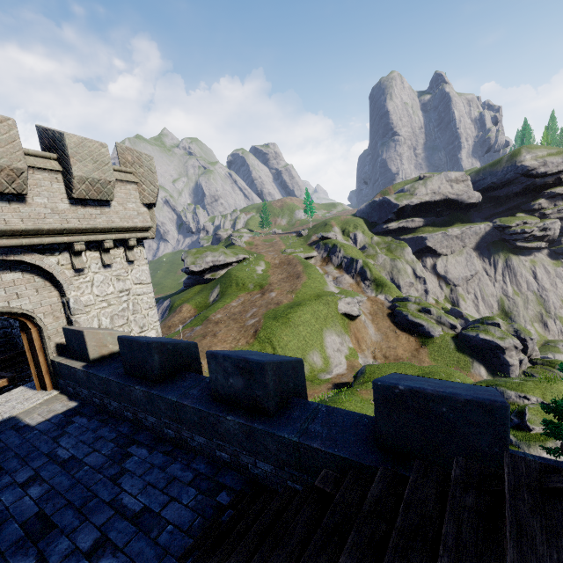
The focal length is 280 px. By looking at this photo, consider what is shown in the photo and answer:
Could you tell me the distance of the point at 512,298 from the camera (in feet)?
201

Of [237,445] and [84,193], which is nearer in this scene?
[237,445]

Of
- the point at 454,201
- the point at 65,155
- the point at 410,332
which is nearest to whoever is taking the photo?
the point at 65,155

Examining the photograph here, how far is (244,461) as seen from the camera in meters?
4.71

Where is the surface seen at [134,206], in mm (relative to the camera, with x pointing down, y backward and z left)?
(-2872, -10750, 5627)

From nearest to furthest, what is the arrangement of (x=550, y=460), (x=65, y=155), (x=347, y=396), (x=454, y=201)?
1. (x=550, y=460)
2. (x=65, y=155)
3. (x=347, y=396)
4. (x=454, y=201)

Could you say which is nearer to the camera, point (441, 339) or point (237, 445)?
point (237, 445)

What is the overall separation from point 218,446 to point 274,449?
1.30 metres

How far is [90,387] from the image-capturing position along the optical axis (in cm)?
741

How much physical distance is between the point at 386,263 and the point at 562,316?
38.0 m

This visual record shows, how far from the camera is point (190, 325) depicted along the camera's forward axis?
39.5 metres

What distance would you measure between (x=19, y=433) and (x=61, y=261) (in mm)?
4743

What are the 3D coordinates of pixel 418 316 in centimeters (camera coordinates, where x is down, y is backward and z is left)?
(465, -3766, -1830)

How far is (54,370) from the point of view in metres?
8.53

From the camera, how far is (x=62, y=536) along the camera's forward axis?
411cm

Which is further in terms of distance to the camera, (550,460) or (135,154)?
(135,154)

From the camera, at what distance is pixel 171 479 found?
16.1ft

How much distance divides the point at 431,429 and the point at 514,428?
2004cm

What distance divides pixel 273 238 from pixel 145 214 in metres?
63.0

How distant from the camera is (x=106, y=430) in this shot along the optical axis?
21.2 feet

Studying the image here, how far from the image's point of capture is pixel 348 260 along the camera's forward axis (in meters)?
53.8

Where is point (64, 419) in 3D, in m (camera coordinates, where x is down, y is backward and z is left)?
(3.50, -7.15, 5.51)

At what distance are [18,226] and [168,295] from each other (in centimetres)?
6771
